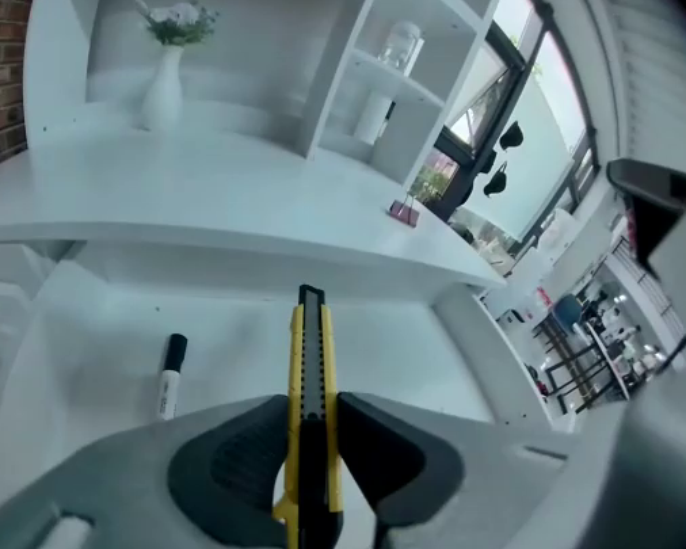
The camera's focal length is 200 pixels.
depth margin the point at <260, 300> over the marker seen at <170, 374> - 115 mm
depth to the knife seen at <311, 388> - 99 mm
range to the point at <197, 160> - 204 mm
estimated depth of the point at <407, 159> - 528 mm
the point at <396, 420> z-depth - 70 mm
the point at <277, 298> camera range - 249 mm
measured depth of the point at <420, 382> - 249 mm
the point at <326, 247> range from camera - 155 mm
